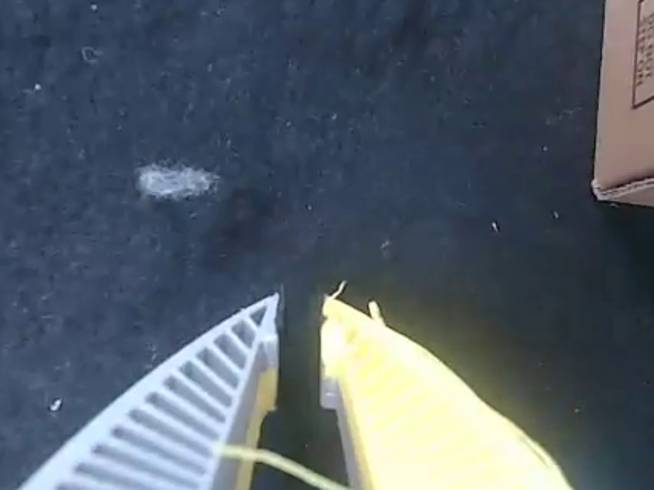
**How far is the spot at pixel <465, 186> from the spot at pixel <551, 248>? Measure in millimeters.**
23 millimetres

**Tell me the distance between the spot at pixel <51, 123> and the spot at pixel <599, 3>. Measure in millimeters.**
120 millimetres

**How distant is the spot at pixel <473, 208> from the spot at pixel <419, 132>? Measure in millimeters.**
20 millimetres

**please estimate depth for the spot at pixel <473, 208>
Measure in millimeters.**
147 millimetres

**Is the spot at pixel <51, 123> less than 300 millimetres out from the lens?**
yes

